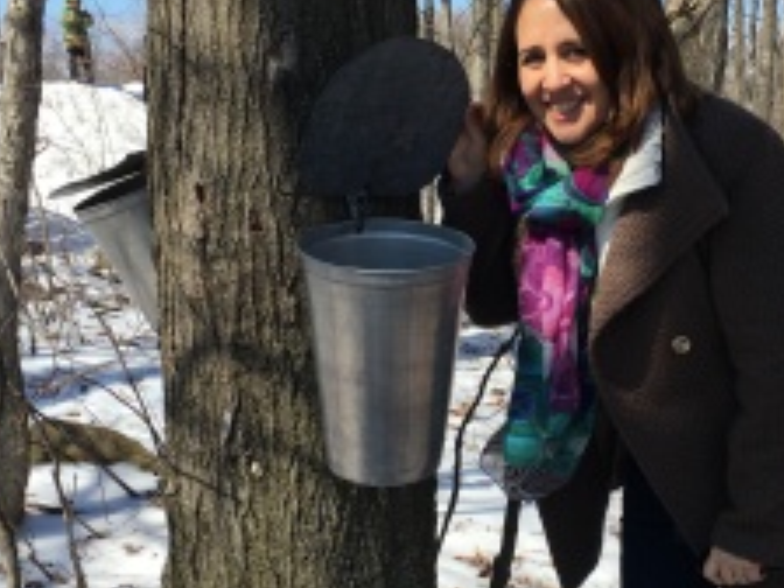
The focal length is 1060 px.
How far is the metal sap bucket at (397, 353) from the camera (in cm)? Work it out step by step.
Endpoints: (392, 220), (351, 484)
Actual size ≈ 38.6 cm
Apparent size = √((392 - 351)² + (484 - 220)²) = 267 px
Distance from the camera = focal length · actual size / apparent size = 1060 · 38.6 / 267 = 153.2 cm
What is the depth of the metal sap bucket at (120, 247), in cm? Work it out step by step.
Endpoints: (138, 171), (155, 331)
Actual size ≈ 27.5 cm
Apparent size = √((155 - 138)² + (331 - 171)²) = 161 px
Distance from the camera = focal length · actual size / apparent size = 1060 · 27.5 / 161 = 181.1 cm
